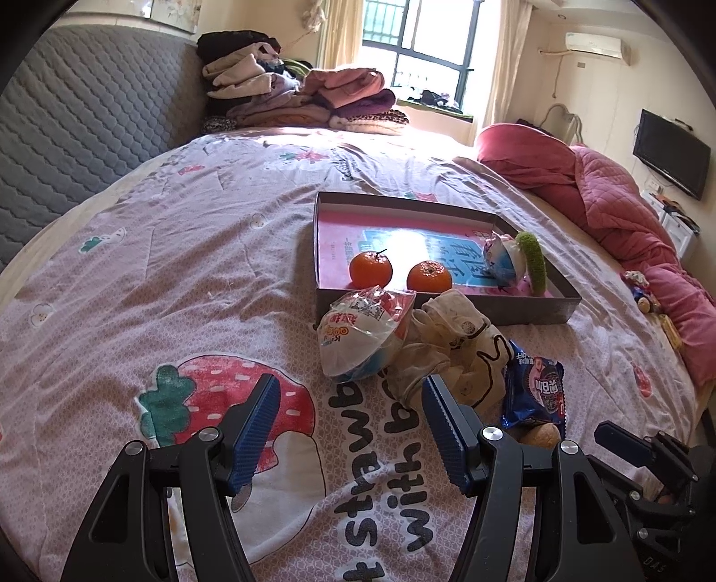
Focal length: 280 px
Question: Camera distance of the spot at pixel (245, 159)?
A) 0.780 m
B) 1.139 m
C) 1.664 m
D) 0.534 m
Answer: D

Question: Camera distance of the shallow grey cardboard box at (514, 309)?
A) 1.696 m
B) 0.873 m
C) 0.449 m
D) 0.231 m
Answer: D

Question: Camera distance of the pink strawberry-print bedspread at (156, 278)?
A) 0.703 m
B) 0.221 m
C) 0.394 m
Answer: B

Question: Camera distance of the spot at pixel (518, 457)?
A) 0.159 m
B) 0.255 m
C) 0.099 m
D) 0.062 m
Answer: D

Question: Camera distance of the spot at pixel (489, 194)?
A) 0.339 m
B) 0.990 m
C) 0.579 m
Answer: C

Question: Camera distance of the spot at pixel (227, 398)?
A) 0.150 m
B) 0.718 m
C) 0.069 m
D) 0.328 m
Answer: A

